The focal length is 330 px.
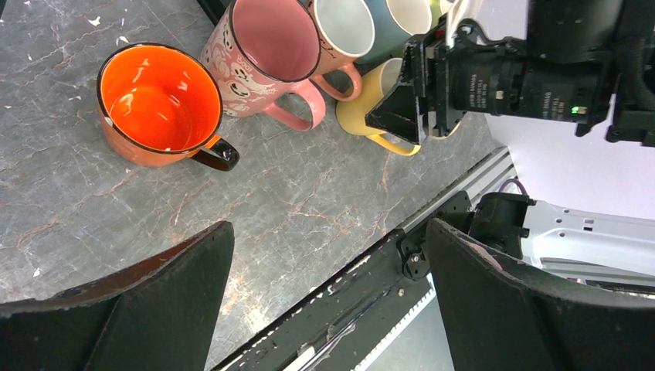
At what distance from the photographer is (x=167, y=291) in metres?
0.090

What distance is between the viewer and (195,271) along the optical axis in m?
0.107

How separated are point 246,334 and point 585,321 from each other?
0.360 m

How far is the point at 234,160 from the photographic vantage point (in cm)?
29.8

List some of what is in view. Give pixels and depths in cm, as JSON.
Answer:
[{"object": "orange cup", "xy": [157, 104], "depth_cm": 31.4}]

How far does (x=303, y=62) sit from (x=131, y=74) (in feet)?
0.483

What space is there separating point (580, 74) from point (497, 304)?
232 millimetres

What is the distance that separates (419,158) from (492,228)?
17.0cm

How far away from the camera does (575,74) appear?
9.41 inches

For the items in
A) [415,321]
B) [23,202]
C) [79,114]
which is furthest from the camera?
[415,321]

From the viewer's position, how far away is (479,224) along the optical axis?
0.455 m

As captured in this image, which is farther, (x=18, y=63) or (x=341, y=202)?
(x=341, y=202)

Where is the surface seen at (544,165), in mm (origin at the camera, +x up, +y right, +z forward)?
(45, 444, 694)

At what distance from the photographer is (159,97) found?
1.024 feet

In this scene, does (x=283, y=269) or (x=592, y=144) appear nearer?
(x=283, y=269)

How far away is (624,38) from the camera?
21.1 cm

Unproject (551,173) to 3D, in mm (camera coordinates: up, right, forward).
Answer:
(27, 458, 692)

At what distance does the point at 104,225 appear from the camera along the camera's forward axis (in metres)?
0.296
